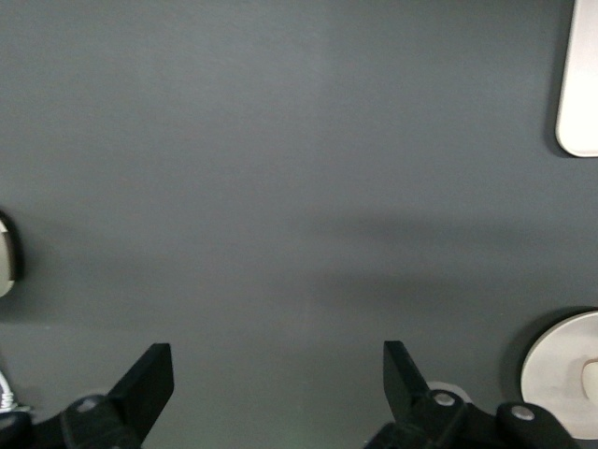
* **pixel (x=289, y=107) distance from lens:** 43.0 centimeters
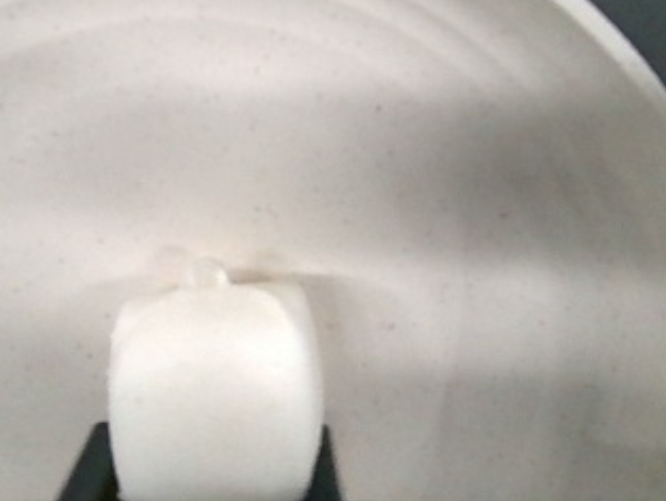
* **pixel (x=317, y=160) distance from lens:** 14.8 centimeters
